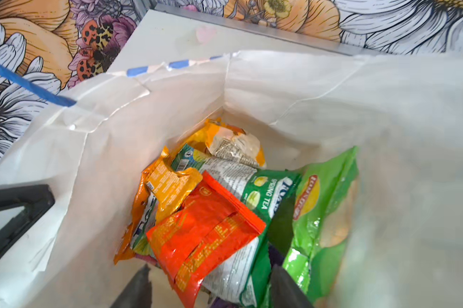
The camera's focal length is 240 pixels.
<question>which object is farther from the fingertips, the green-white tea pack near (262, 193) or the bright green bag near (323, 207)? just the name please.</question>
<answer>the green-white tea pack</answer>
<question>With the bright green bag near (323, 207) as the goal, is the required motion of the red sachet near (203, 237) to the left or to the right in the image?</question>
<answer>right</answer>
